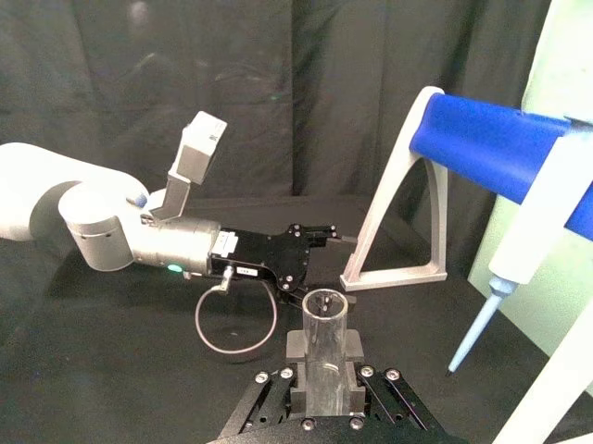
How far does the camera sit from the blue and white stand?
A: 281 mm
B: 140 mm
A
